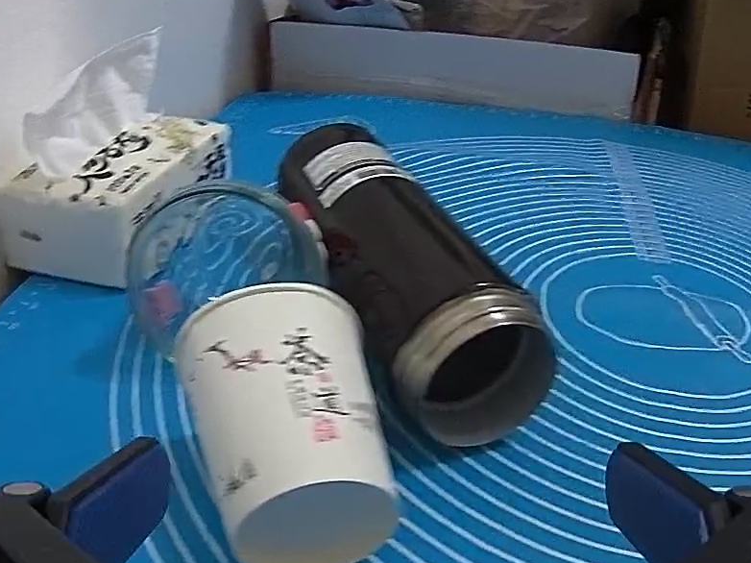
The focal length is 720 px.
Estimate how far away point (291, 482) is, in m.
0.185
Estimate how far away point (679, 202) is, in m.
0.482
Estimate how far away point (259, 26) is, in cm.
70.0
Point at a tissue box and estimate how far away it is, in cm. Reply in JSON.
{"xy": [68, 229], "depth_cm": 33.9}
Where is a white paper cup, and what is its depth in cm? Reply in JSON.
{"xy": [272, 363], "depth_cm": 21.4}
